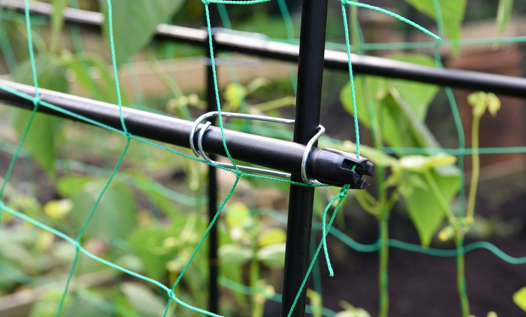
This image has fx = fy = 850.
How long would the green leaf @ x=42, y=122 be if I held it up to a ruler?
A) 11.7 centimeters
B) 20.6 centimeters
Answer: A)
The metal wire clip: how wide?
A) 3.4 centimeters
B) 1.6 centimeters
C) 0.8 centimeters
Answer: A)
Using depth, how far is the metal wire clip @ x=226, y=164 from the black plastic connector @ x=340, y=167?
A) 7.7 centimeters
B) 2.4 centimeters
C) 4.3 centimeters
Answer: A)
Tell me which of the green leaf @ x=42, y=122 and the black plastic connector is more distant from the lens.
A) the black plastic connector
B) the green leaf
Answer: B)
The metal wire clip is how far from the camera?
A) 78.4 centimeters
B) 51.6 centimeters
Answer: B)
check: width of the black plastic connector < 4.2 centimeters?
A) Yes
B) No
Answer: A)
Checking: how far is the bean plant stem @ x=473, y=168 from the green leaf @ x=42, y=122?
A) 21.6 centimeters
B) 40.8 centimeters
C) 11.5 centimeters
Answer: B)
